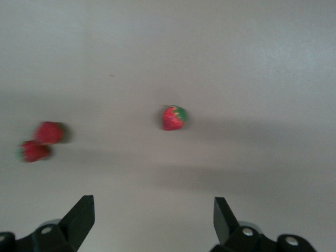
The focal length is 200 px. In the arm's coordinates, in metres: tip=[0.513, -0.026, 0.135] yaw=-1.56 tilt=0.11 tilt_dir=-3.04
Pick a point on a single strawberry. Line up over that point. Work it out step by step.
Single strawberry: pixel (173, 117)
Spot straight below the gripper: (160, 145)
Gap right in the image ~ 0.019 m
Gap up in the image ~ 0.046 m
Image right, in the arm's axes = (cos(yaw), sin(yaw)) = (cos(-1.56), sin(-1.56)) = (0.011, -1.000)
Image up, in the arm's axes = (-sin(yaw), cos(yaw)) = (1.000, 0.011)
Move = gap right * image right + gap up * image up = 0.019 * (0.011, -1.000) + 0.046 * (1.000, 0.011) = (0.046, -0.018) m
Goal = tip + move = (0.513, -0.026) + (0.046, -0.018) = (0.559, -0.044) m
Distance to move = sqrt(0.046**2 + (-0.018)**2) = 0.049 m
Lined up already (within 0.02 m)? 0.049 >= 0.02, so no
